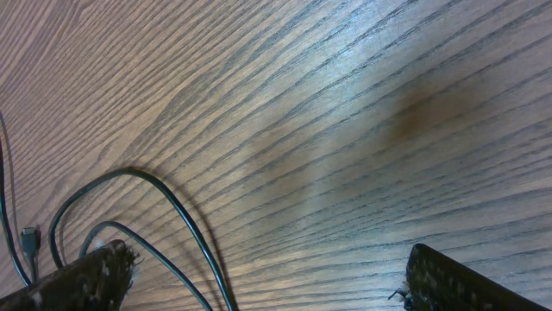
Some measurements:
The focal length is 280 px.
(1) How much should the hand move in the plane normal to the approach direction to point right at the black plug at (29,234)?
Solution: The in-plane displacement from the gripper axis to the black plug at (29,234) amounts to 24.4 cm left and 11.6 cm down.
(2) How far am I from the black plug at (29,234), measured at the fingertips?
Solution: Right now, the black plug at (29,234) is 30.6 cm from the gripper tips.
